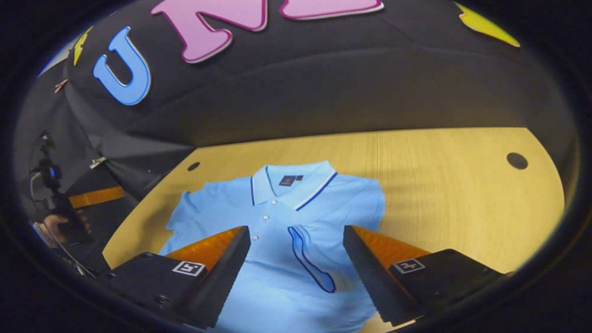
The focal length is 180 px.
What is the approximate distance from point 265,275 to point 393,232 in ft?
0.633

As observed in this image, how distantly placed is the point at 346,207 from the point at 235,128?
0.379 m

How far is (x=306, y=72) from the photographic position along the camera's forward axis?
0.281m

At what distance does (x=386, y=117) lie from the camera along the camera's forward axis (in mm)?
346

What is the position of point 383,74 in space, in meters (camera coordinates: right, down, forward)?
(0.158, -0.185, 0.248)

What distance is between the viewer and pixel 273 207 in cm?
30.4

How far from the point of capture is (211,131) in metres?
0.500

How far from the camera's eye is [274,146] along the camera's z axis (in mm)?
473

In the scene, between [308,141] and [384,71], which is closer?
[384,71]

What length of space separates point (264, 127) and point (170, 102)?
0.297 meters

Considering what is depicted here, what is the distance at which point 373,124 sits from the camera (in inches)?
14.78

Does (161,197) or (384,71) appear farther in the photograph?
(161,197)

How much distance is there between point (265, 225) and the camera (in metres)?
0.279

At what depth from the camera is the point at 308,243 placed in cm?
23.5

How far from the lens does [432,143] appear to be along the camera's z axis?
298 mm

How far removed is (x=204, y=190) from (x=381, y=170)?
0.400 metres

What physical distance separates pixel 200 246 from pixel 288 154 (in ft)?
1.143

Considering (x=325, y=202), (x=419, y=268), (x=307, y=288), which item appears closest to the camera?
(x=419, y=268)

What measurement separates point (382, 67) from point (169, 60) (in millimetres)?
447

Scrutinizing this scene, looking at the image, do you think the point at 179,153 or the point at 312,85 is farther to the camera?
the point at 179,153

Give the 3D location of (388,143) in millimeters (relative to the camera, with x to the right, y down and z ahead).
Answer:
(200, -57, 347)

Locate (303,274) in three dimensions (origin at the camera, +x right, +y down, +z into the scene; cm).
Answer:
(1.1, 16.5, 19.9)

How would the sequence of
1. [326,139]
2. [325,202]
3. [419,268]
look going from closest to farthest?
1. [419,268]
2. [325,202]
3. [326,139]
